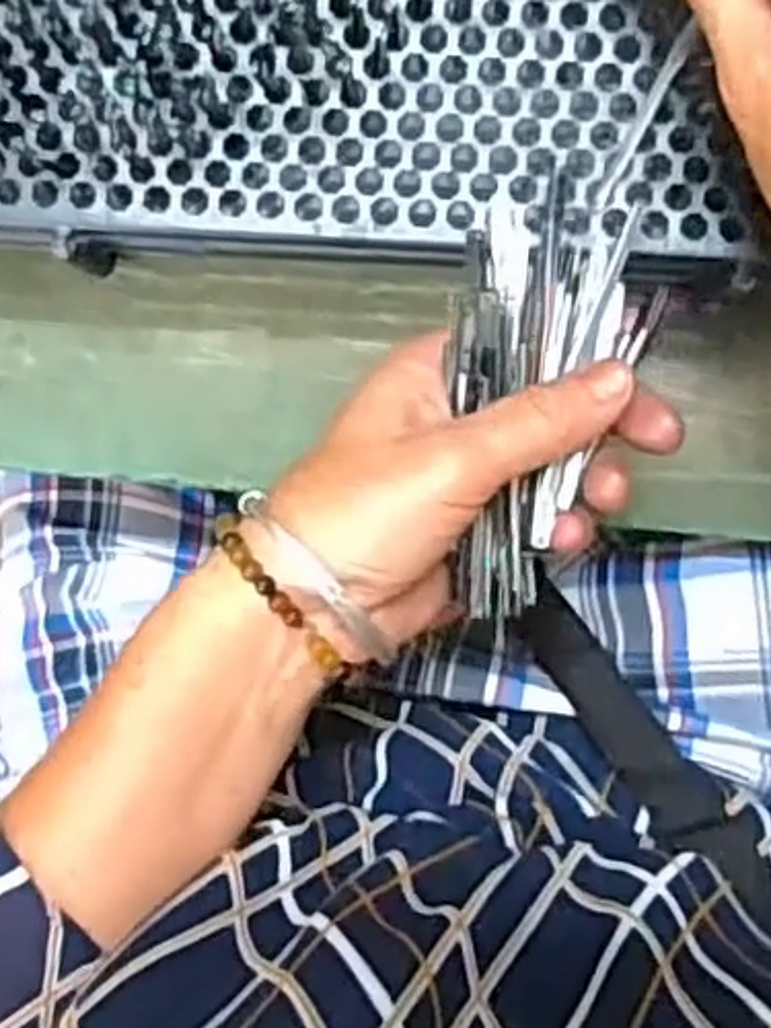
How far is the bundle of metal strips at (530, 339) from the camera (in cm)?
35.5
